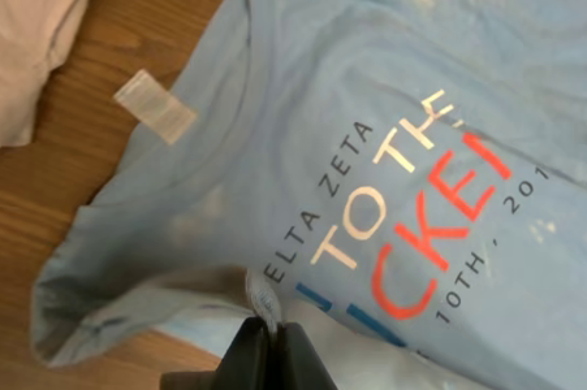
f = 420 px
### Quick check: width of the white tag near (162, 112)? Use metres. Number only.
0.025

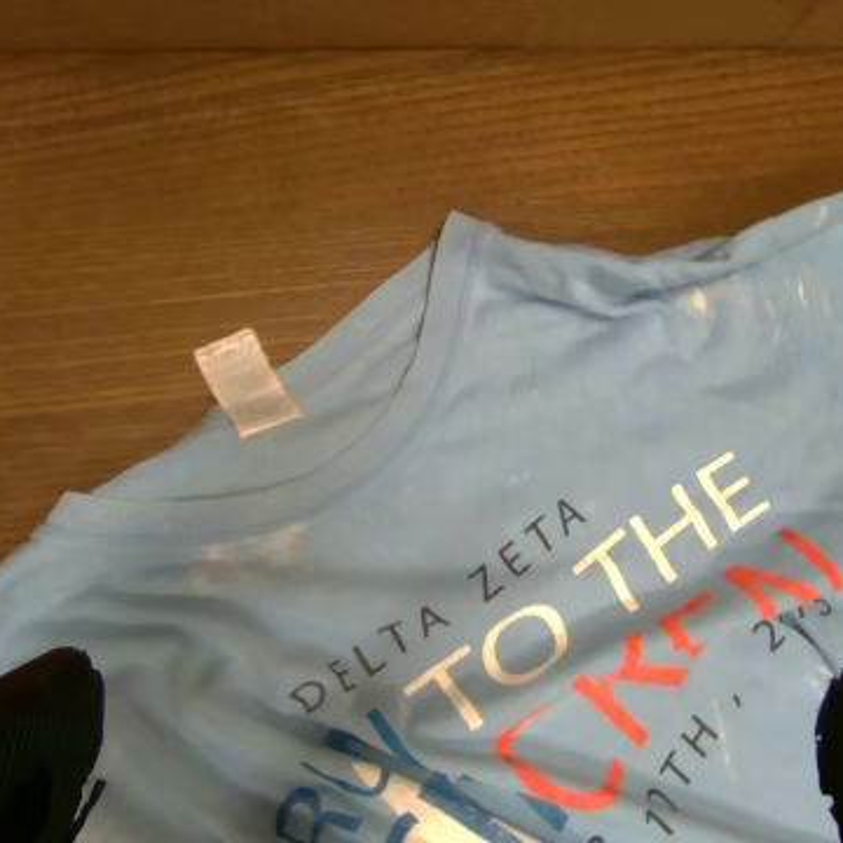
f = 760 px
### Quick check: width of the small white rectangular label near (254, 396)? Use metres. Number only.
0.027

